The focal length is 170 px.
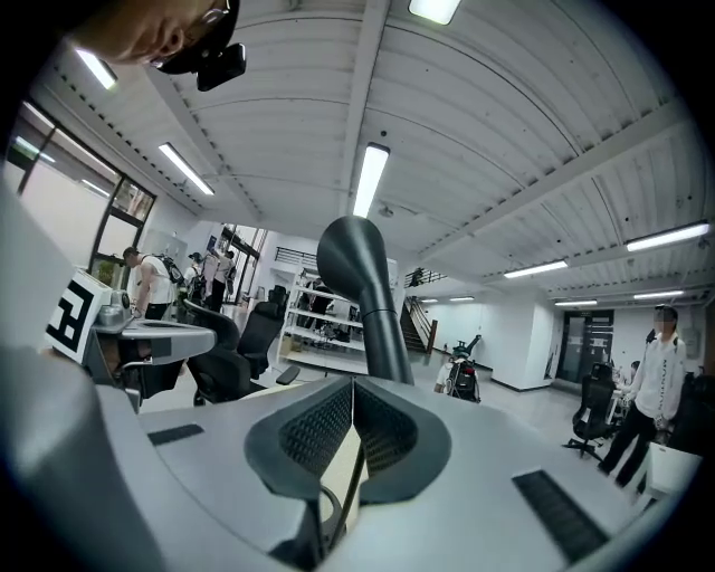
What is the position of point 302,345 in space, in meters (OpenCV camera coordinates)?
(-1.138, 1.206, 3.611)

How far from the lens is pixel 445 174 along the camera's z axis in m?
1.561

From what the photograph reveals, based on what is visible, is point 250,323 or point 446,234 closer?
point 250,323

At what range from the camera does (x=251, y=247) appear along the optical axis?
4607 millimetres

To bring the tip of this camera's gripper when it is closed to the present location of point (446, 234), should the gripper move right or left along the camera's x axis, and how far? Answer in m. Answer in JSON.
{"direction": "right", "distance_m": 1.692}

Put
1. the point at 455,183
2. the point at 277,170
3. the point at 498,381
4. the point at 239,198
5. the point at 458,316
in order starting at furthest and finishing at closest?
the point at 458,316
the point at 498,381
the point at 239,198
the point at 277,170
the point at 455,183

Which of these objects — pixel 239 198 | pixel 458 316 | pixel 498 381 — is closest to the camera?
pixel 239 198

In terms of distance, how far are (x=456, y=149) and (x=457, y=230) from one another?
5.102 ft

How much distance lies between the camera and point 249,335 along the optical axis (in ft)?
5.941

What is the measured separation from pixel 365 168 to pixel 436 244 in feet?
7.832

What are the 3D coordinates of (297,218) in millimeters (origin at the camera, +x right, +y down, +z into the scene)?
(-1211, -1606, 3438)

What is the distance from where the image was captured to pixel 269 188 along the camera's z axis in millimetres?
2449

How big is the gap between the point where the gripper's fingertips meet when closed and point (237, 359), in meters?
0.711

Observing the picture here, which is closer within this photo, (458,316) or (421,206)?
(421,206)

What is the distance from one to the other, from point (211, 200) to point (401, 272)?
15.419ft

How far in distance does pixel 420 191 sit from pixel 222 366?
102.14 inches

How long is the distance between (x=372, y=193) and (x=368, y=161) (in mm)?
442

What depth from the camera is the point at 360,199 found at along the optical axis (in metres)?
1.881

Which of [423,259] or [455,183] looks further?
[423,259]

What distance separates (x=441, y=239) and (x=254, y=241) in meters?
5.061

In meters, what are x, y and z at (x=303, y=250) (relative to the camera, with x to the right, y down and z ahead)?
(-1.514, -1.247, 4.959)

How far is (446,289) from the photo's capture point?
506.1cm

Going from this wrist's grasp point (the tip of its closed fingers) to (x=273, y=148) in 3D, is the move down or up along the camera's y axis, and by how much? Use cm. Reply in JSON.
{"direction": "up", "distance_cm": 182.7}

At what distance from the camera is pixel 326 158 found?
172.0 centimetres

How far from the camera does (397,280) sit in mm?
3507

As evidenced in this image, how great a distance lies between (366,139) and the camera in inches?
54.07

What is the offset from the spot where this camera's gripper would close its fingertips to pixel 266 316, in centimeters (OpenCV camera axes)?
(-104.7, 25.0, 181.5)
